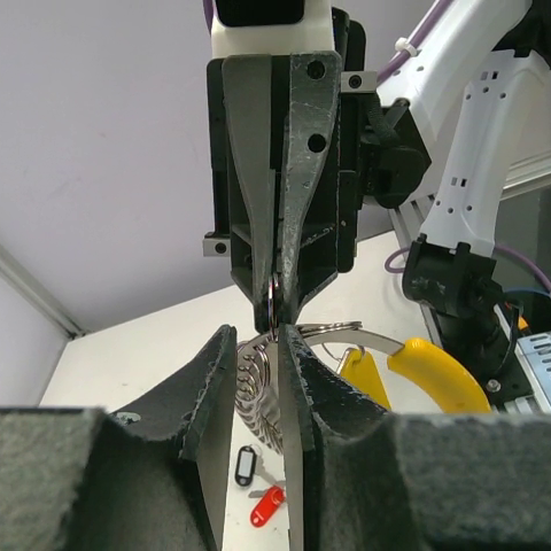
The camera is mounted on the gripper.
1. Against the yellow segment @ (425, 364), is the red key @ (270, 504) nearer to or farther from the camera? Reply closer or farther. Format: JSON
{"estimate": "farther"}
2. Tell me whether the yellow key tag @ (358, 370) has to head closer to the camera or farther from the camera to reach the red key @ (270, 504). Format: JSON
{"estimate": "farther"}
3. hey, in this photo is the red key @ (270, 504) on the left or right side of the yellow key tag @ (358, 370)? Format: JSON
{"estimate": "left"}
